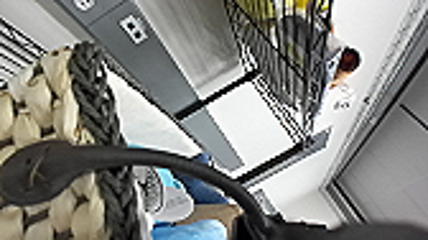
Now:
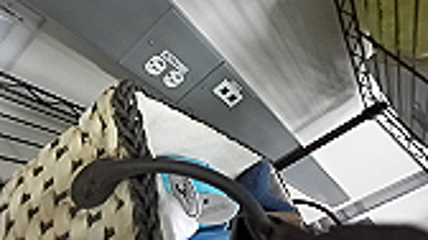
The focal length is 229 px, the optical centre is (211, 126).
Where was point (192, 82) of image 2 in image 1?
[102, 10]
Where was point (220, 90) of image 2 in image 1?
[126, 24]
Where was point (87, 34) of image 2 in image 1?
out of view
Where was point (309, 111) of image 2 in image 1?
[206, 69]
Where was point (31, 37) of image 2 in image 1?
out of view
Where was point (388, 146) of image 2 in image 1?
[269, 117]
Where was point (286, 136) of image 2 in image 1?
[187, 88]
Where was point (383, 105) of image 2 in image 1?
[258, 72]
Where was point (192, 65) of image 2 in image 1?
out of view
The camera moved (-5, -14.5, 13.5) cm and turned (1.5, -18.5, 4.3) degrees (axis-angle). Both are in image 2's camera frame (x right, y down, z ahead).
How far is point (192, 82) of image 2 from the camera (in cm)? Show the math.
In image 1: (102, 10)
Lens distortion: small
Without the rotation = (102, 10) rotated by (-1.5, 18.5, -4.3) degrees = (177, 33)
Shift in y = 33 - 82 = -49 px
Pixels from centre = 33 - 126 = -93 px
Depth = (focal length · move down - pixels from centre · move ahead) / shift = (229 · (-14.5) - (-93) · 13.5) / (-49) = (-3320.5 - (-1255.5)) / (-49) = -2065 / (-49) = 42.1 cm
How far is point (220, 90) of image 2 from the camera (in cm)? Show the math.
In image 1: (126, 24)
Lens distortion: small
Without the rotation = (126, 24) rotated by (-1.5, 18.5, -4.3) degrees = (197, 41)
Shift in y = 41 - 90 = -49 px
Pixels from centre = 41 - 126 = -85 px
Depth = (focal length · move down - pixels from centre · move ahead) / shift = (229 · (-14.5) - (-85) · 13.5) / (-49) = (-3320.5 - (-1147.5)) / (-49) = -2173 / (-49) = 44.3 cm
